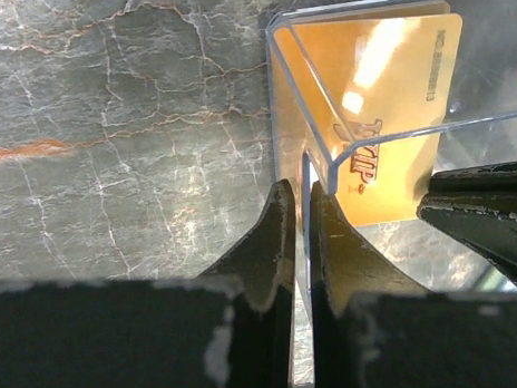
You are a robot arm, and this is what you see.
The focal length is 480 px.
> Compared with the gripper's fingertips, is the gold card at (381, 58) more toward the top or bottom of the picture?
top
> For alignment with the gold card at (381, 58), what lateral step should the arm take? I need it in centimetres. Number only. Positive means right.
2.4
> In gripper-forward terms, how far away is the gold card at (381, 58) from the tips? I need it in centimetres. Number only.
3.4
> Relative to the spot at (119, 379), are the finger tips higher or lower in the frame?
higher
